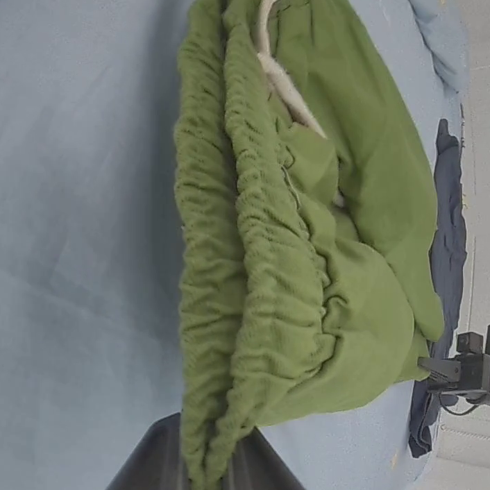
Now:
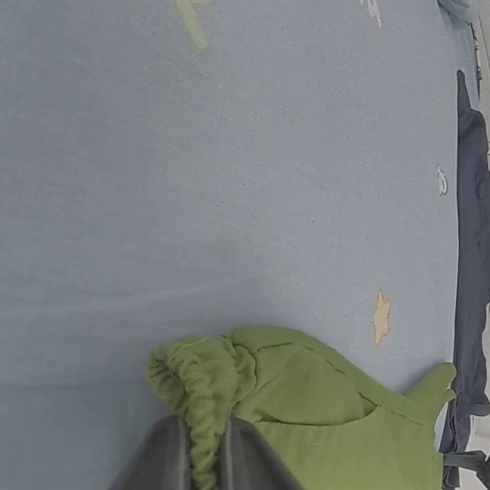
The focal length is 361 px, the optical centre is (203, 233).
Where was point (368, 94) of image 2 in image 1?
[378, 42]
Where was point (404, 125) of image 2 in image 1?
[398, 83]
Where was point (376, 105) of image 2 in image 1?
[382, 52]
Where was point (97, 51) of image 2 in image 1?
out of view
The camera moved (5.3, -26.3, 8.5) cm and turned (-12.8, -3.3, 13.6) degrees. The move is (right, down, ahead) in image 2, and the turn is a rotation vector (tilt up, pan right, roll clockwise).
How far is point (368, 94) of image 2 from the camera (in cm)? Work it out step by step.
Match in image 1: (378, 42)
Lens distortion: too large to triangulate
Estimated depth ≈ 22.1 cm
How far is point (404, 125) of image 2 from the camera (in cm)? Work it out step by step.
Match in image 1: (398, 83)
Lens distortion: too large to triangulate
Estimated depth ≈ 27.5 cm
